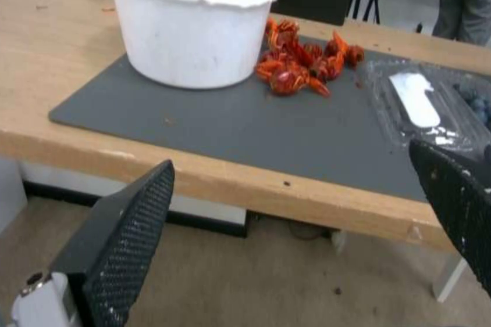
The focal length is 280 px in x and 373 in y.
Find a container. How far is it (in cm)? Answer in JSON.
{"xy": [194, 16], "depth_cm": 30.4}
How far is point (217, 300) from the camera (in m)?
1.01
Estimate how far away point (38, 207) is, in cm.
120.1
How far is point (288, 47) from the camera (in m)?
0.45
